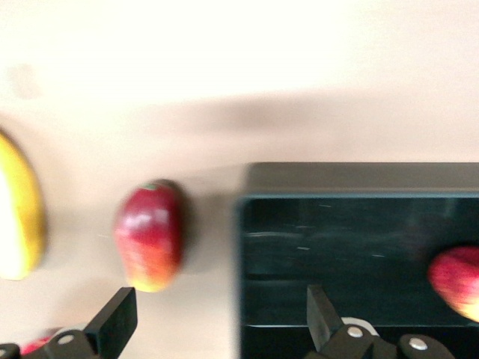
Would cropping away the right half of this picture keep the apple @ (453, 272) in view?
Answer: no
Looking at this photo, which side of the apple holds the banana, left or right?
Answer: left
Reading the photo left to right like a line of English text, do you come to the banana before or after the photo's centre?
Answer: before
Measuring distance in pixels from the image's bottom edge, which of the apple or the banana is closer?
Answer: the apple
